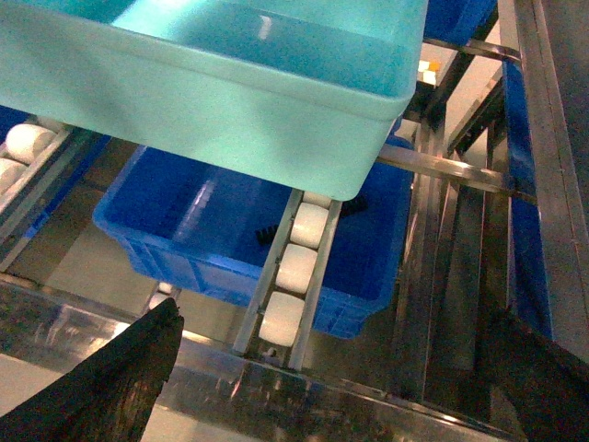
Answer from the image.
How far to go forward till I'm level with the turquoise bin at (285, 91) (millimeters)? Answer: 121 mm
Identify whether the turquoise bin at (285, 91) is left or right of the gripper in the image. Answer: left
